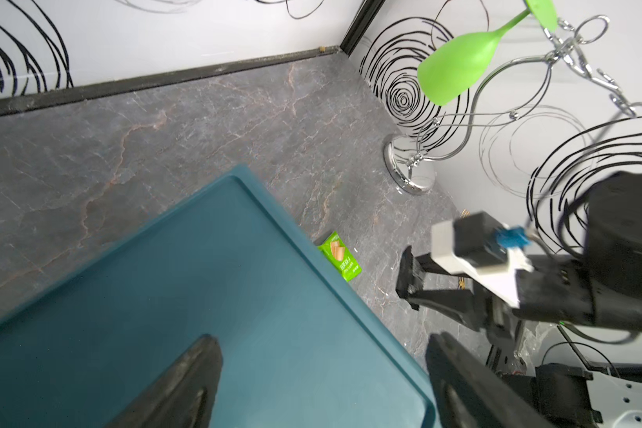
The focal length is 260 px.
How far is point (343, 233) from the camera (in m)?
0.469
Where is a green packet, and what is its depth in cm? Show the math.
Pixel: (335, 250)
Endpoints: (326, 239), (357, 275)
Span in pixels = sqrt((357 - 326)^2 + (275 - 239)^2) = 48 px
Real span ≈ 7.4 cm
Depth = focal length * real span / span in pixels = 260 * 7.4 / 48 = 40.1 cm
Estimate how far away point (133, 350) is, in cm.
11.2
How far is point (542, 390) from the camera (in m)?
0.414
